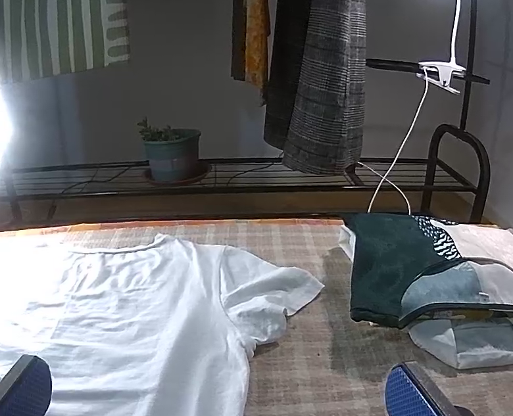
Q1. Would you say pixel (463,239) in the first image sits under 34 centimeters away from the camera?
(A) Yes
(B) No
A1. (B)

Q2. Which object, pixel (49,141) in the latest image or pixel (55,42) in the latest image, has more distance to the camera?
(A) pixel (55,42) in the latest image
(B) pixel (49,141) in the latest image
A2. (B)

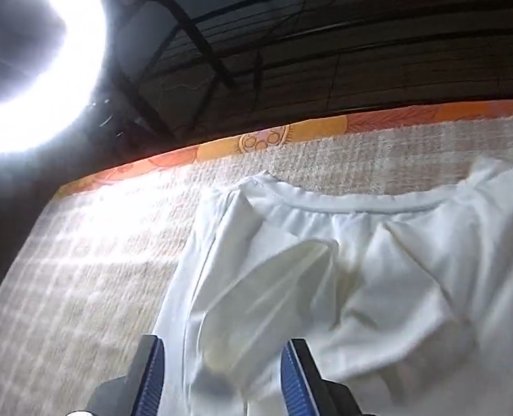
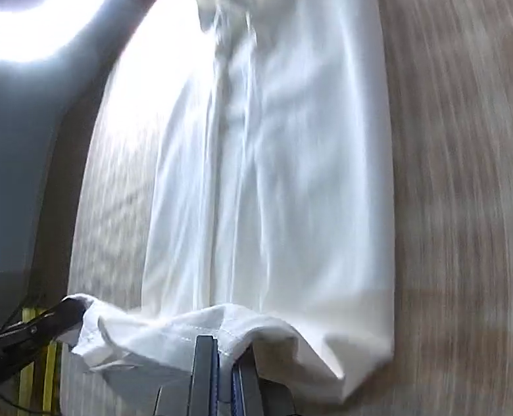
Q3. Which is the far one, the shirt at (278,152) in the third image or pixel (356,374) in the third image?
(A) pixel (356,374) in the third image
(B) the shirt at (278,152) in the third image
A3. (B)

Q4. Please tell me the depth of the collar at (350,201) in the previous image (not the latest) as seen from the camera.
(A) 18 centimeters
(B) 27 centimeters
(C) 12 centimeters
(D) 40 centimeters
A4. (B)

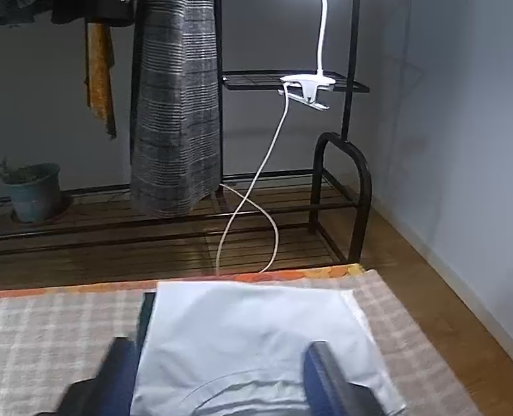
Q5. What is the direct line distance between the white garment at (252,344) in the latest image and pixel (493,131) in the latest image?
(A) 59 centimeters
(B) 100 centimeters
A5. (B)

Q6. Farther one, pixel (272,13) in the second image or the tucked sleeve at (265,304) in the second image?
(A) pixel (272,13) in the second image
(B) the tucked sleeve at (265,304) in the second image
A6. (A)

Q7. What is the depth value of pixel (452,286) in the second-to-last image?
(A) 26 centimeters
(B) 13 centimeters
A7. (B)

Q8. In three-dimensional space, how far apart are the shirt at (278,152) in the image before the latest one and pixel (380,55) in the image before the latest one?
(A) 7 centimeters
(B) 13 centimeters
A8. (A)

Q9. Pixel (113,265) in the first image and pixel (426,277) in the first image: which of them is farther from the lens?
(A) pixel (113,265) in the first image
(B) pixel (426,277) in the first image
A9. (A)

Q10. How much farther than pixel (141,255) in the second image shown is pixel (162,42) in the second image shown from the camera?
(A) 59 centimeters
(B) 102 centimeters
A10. (A)

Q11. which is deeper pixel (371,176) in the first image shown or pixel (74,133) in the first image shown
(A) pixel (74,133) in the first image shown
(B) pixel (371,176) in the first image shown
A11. (A)

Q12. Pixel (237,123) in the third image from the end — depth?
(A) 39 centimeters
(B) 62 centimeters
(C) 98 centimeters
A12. (C)

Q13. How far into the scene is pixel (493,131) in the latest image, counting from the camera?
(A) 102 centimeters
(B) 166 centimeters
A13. (A)

